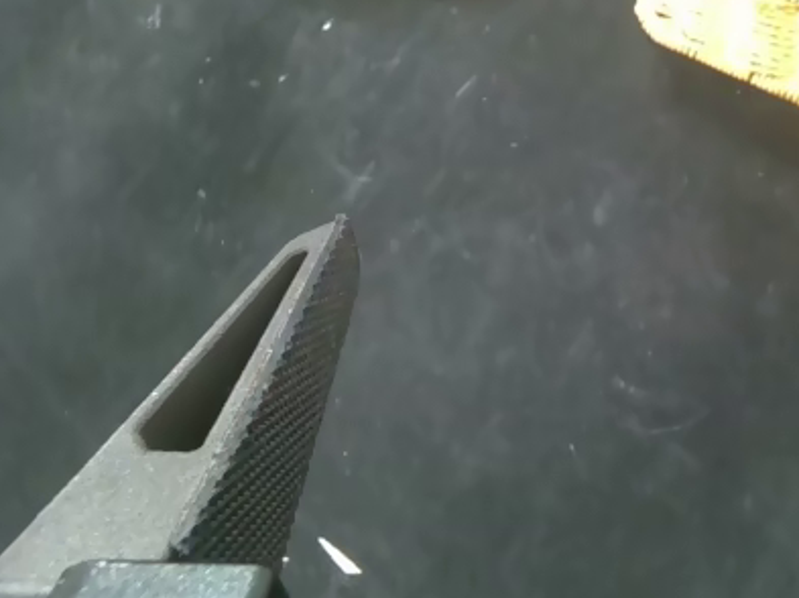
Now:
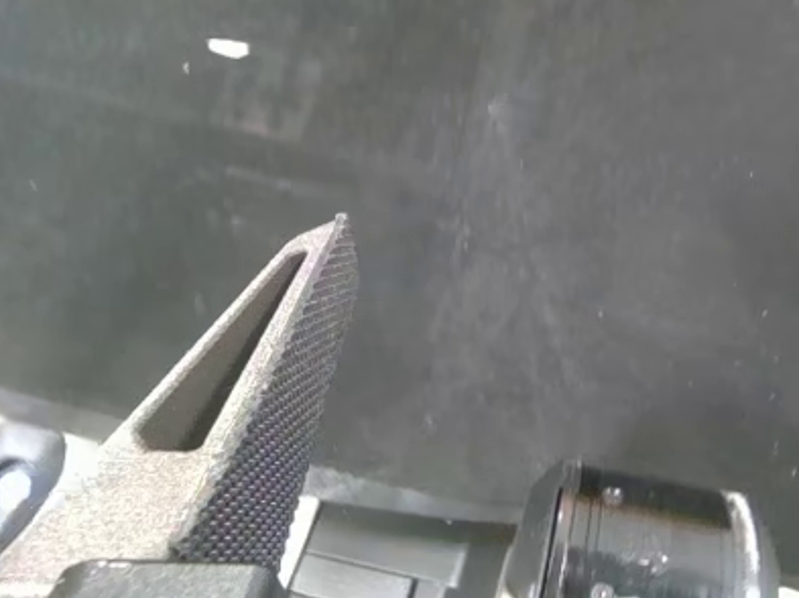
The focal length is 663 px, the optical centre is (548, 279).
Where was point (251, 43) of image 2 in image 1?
[362, 567]
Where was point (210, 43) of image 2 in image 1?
[319, 541]
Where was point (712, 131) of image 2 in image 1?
out of view
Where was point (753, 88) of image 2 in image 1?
out of view
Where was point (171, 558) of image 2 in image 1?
on the gripper
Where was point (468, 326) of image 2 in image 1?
out of view
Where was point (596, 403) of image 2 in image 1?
out of view
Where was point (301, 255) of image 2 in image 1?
on the gripper
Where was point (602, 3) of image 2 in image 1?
out of view
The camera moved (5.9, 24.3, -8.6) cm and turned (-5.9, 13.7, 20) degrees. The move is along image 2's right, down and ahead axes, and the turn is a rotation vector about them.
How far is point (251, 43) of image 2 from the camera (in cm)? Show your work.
Same point in image 1: (362, 567)
Lens distortion: small
Corrected for the turn = (362, 567) rotated by (5.9, -13.7, -20) degrees = (299, 584)
Disparity in y = 584 - 43 = 541 px
Pixels from centre = 584 - 279 = 305 px
Depth = (focal length * move down - pixels from centre * move ahead) / disparity = (663 * 24.3 - 305 * (-8.6)) / 541 = (16110.9 - (-2623)) / 541 = 18733.9 / 541 = 34.6 cm
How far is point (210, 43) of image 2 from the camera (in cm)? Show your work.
Same point in image 1: (319, 541)
Lens distortion: small
Corrected for the turn = (319, 541) rotated by (5.9, -13.7, -20) degrees = (244, 581)
Disparity in y = 581 - 43 = 538 px
Pixels from centre = 581 - 279 = 302 px
Depth = (focal length * move down - pixels from centre * move ahead) / disparity = (663 * 24.3 - 302 * (-8.6)) / 538 = (16110.9 - (-2597.2)) / 538 = 18708.1 / 538 = 34.8 cm
